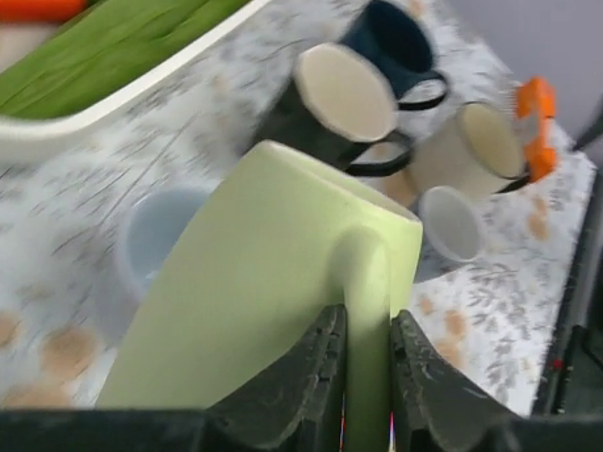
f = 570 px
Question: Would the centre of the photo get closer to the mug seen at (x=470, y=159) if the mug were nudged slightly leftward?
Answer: Yes

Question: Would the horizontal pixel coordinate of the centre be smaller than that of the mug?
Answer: Yes

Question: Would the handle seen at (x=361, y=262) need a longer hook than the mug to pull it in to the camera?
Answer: No

